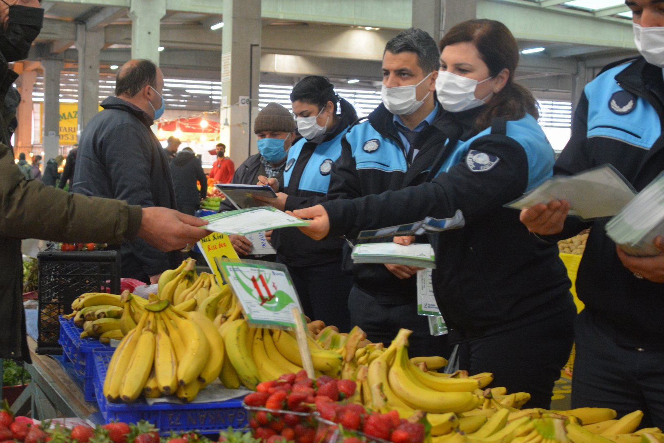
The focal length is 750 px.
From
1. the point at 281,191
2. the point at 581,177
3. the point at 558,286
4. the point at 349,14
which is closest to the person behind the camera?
the point at 581,177

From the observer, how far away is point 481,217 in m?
2.31

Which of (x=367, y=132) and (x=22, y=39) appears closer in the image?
(x=22, y=39)

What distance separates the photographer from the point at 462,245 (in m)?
2.33

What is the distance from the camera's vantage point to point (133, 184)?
3410 mm

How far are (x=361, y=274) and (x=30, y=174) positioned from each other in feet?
43.3

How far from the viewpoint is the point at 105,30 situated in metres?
18.8

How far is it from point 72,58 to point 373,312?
2207 centimetres

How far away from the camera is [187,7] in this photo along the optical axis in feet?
53.5

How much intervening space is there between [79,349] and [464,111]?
1.45 m

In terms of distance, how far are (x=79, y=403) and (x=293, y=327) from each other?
2.44 feet

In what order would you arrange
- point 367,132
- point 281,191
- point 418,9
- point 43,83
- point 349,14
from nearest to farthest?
point 367,132 < point 281,191 < point 418,9 < point 349,14 < point 43,83

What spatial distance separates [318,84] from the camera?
13.5ft

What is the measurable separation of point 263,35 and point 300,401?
1945 cm

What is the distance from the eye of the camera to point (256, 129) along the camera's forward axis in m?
5.81

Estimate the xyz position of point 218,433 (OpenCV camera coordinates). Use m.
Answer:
(-0.28, 0.52, 1.87)

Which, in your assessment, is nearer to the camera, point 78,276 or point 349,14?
point 78,276

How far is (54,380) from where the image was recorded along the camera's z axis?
246 cm

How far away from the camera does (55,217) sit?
1.87m

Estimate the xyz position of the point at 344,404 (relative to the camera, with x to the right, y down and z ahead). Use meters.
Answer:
(0.02, 0.33, 1.40)

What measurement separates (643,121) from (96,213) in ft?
4.63

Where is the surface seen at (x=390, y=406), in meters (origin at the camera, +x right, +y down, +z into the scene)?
(0.12, 0.38, 1.59)

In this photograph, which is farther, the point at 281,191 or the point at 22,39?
the point at 281,191
